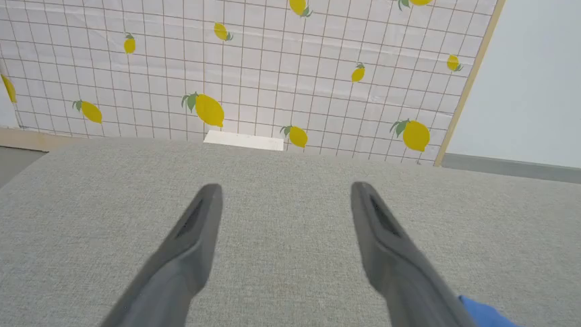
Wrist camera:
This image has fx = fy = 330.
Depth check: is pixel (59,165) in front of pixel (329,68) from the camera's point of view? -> Yes
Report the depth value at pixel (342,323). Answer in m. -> ~0.213 metres
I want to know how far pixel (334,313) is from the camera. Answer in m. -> ~0.219 metres
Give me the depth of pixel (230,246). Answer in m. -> ~0.259 metres
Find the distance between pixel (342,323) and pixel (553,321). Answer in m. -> ~0.157 metres
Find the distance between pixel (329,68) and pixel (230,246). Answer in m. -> ~0.631 metres
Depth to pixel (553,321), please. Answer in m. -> ~0.237 metres
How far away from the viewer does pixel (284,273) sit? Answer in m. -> ~0.242 metres
